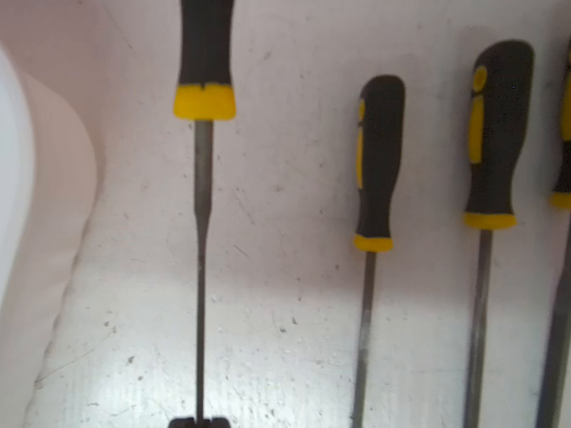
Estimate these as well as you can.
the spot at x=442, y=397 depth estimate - 7 inches.
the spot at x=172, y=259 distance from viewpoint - 7 inches.
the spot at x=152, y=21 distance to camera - 7 inches.
